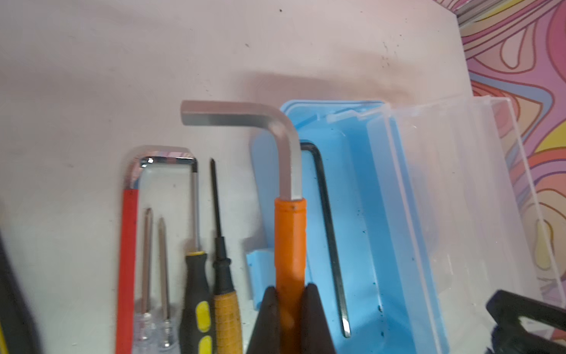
Prompt: what is distance of point (142, 274) to the camera
Options: 201 millimetres | 106 millimetres
Response: 201 millimetres

Prompt: Which of these is closer to the viewer: point (13, 197) or point (124, 105)?
Options: point (124, 105) | point (13, 197)
Response: point (13, 197)

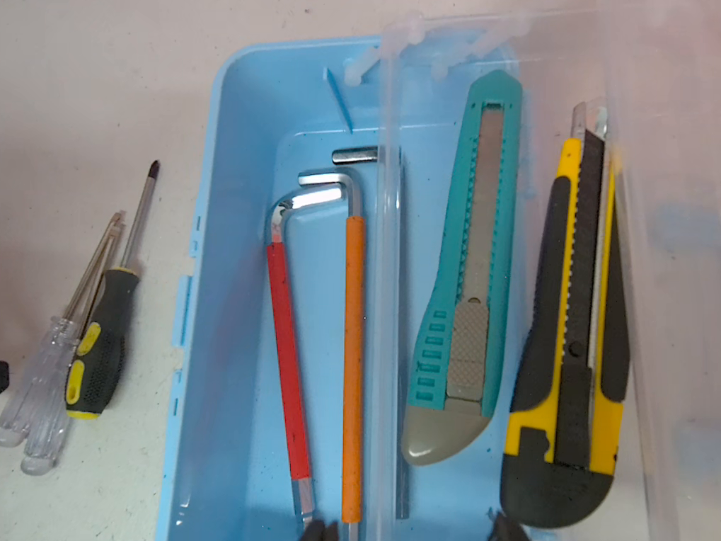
Prompt: what is distance of point (271, 284) to the camera
Options: 291 millimetres | 523 millimetres
Response: 291 millimetres

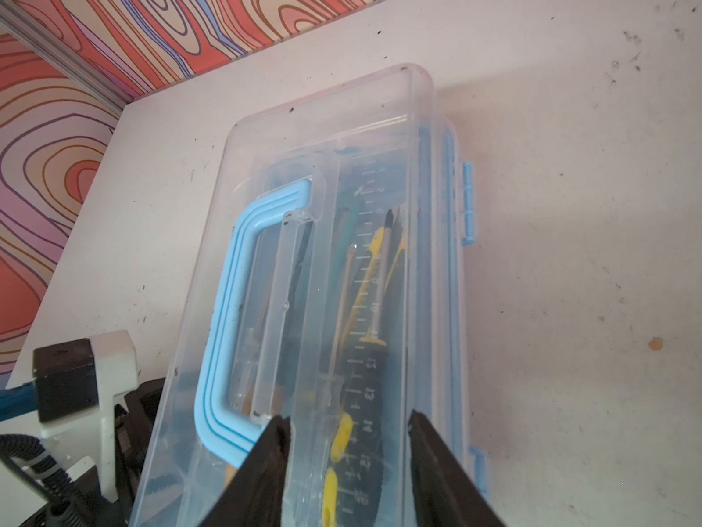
Prompt: what is distance of point (179, 270) to the camera
Options: 374 millimetres | 754 millimetres
Response: 374 millimetres

